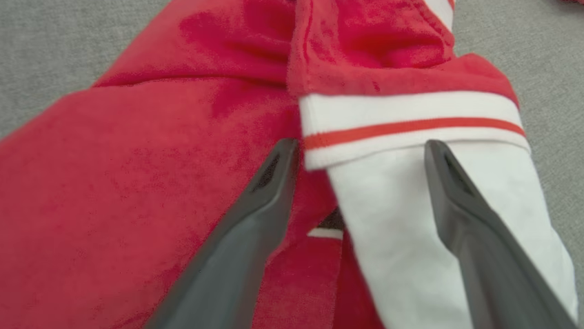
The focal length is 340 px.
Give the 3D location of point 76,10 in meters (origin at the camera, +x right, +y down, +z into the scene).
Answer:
(-0.092, -0.067, 0.152)

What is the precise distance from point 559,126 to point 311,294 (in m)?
0.19

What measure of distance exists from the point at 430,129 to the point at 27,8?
0.17 m

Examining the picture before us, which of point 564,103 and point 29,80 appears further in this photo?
point 564,103

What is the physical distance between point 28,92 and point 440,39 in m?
0.16

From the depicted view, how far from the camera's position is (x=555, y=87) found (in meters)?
0.20

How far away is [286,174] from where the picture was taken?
3.71 inches

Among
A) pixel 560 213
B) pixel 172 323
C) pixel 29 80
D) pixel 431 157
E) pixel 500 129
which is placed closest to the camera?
pixel 172 323

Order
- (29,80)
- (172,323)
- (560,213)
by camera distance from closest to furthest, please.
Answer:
1. (172,323)
2. (29,80)
3. (560,213)

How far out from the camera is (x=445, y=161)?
0.09m

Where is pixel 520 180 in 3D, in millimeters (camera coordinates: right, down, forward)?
(84, 7, 112)

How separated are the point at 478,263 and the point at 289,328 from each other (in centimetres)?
7.3

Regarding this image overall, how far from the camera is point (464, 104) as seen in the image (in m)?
0.11

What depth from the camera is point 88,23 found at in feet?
0.49

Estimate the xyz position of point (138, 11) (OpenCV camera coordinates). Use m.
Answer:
(-0.069, -0.070, 0.158)

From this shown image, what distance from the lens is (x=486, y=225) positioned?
0.226 ft

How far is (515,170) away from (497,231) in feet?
0.20

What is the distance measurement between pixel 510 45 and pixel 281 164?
0.689 ft

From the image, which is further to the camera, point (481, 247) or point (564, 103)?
point (564, 103)

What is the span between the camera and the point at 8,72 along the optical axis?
137mm

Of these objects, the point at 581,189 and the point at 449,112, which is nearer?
the point at 449,112

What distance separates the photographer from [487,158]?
0.11 meters

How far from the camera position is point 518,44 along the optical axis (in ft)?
0.69
